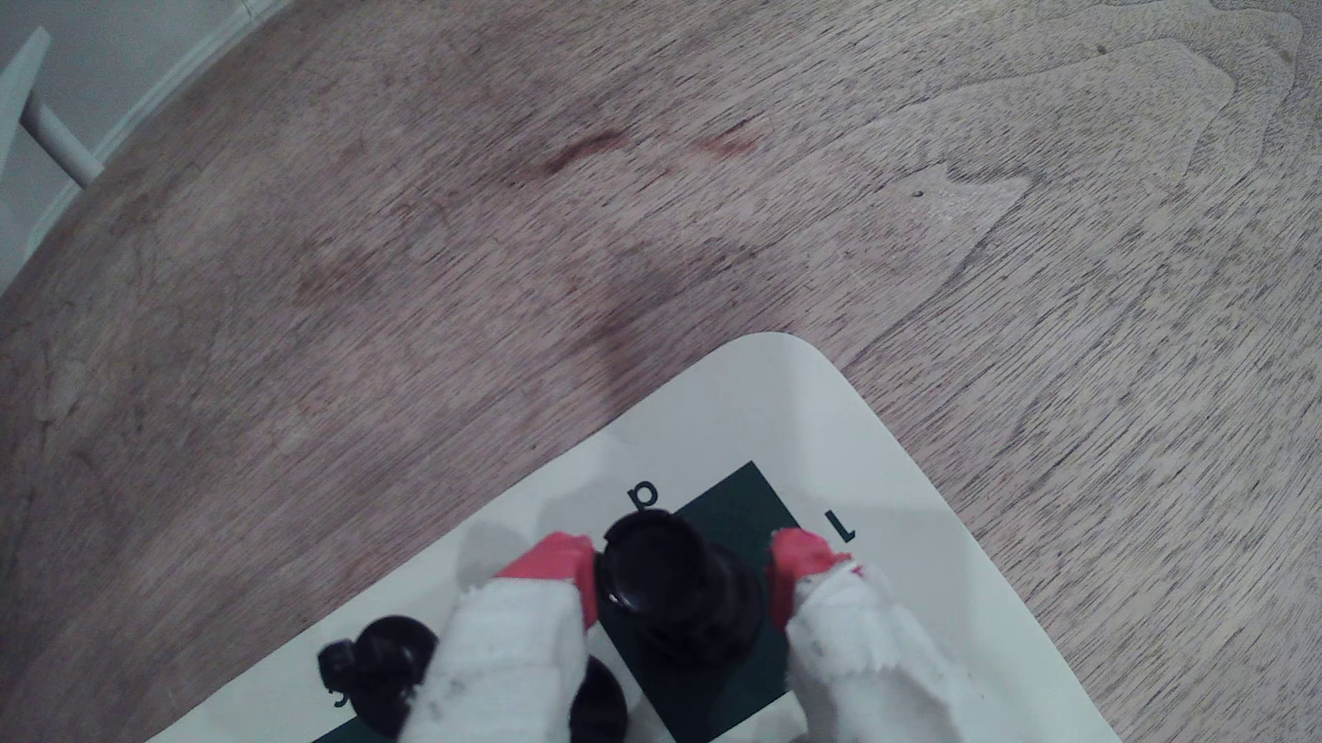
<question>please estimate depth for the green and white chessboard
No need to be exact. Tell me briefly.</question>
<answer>Approximately 151mm.</answer>
